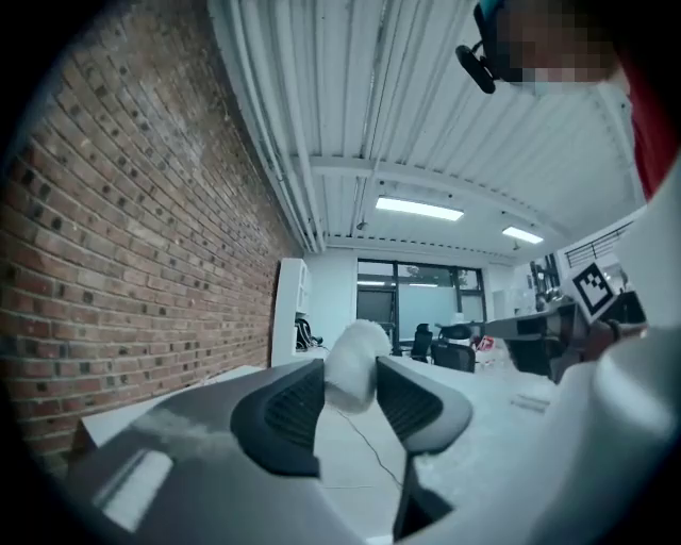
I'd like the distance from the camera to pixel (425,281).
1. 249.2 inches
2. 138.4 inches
2
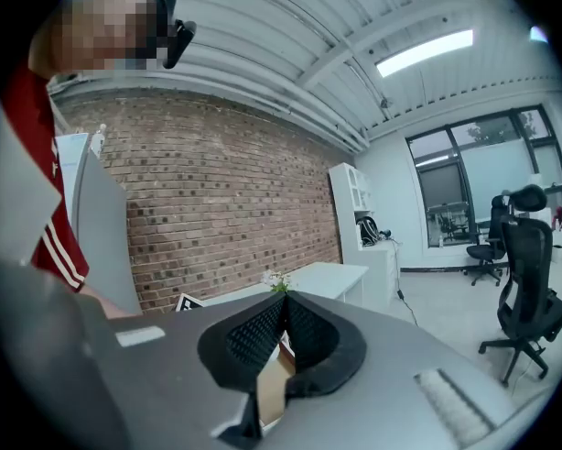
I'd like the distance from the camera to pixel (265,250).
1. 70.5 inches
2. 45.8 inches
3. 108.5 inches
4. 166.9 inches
2
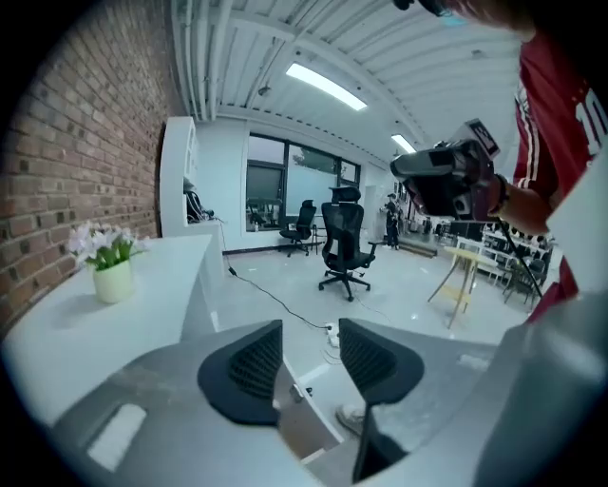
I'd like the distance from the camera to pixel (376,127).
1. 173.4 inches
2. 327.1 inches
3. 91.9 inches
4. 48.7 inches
3
